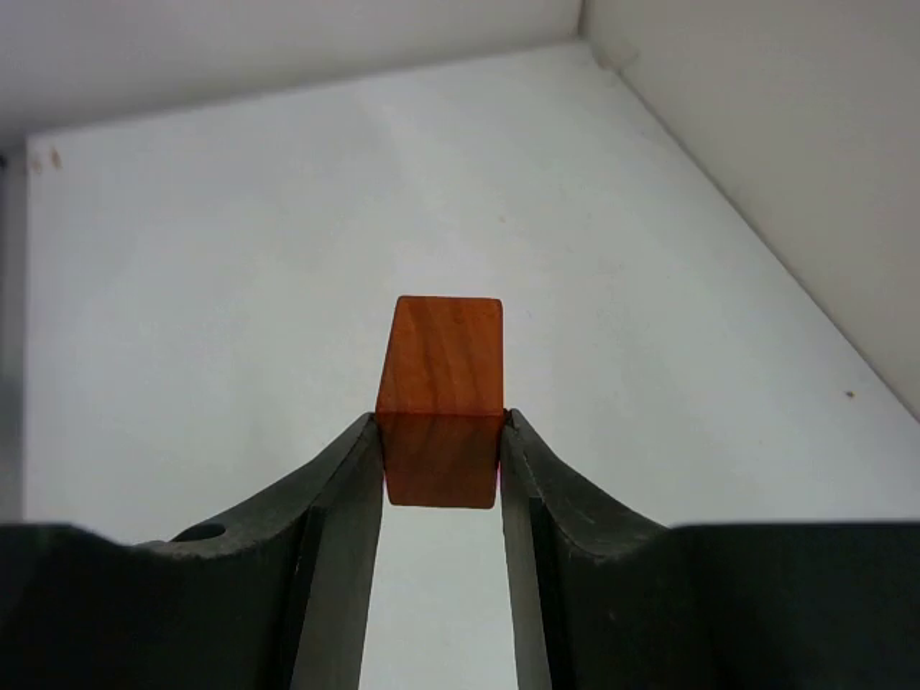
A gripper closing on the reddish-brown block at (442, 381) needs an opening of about 31 mm.
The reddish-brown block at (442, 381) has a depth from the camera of 142 mm.
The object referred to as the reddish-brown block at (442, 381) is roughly 59 mm long.
